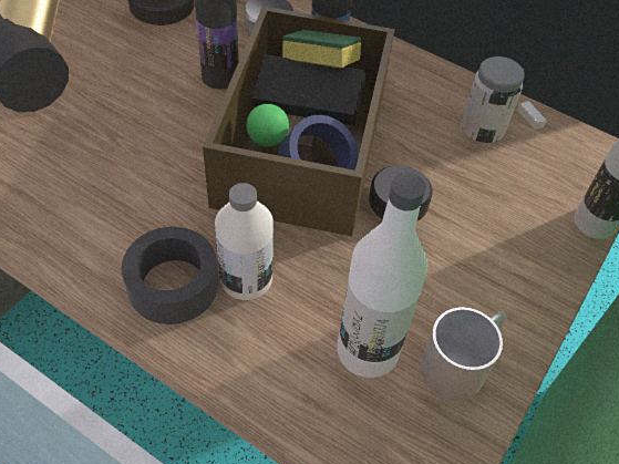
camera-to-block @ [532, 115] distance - 109.0 cm.
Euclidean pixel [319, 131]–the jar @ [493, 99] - 25.4 cm.
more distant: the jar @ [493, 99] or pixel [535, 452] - Pixel [535, 452].
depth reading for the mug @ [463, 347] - 85.2 cm.
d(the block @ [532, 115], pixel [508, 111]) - 9.2 cm.
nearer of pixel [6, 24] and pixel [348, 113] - Pixel [6, 24].
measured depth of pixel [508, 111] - 101.8 cm.
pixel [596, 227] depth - 95.4 cm.
